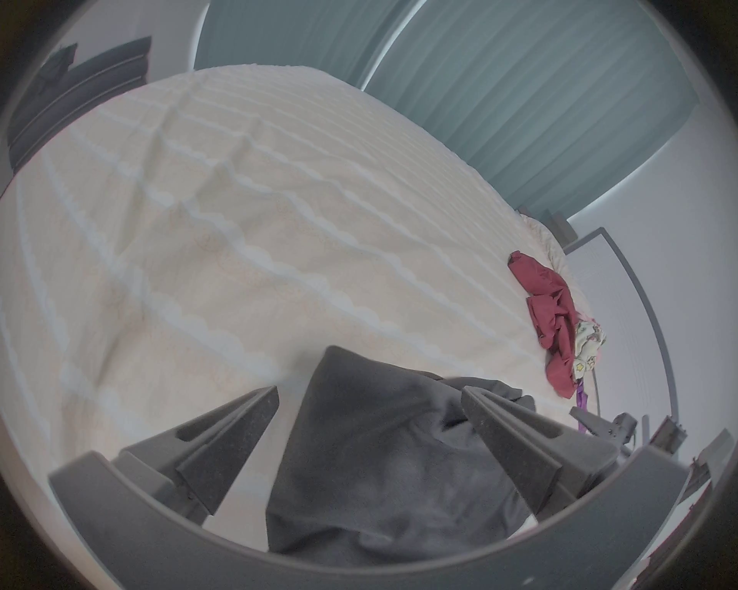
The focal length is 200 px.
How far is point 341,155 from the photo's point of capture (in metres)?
0.29

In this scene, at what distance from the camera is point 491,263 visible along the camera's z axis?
0.38 metres

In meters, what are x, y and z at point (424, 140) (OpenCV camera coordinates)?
(0.230, -0.637, 0.673)

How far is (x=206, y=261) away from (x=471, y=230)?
472 millimetres

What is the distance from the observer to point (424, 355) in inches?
7.48

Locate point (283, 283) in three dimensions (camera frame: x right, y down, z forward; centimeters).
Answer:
(-6.8, -1.0, 15.3)

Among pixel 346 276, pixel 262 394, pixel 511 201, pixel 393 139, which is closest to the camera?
pixel 262 394

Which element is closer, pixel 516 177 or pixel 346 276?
pixel 346 276

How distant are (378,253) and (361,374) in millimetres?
138

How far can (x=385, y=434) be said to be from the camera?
107 mm

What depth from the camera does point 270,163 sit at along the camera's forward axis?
205mm

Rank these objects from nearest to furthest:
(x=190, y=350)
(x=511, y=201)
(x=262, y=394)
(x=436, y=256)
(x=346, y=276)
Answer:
(x=262, y=394), (x=190, y=350), (x=346, y=276), (x=436, y=256), (x=511, y=201)

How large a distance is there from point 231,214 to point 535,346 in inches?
21.52

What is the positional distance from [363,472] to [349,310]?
122 mm

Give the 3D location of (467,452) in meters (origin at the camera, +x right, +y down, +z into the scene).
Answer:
(0.081, 0.130, 0.127)

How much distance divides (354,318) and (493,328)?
0.23m

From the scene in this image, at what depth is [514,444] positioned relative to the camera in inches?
1.83

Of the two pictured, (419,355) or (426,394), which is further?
(419,355)

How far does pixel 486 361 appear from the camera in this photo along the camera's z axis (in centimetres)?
23.5

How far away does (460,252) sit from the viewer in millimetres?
326

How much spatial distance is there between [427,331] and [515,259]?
0.41m

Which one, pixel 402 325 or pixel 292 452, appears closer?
pixel 292 452

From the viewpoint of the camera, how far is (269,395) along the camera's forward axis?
0.08m
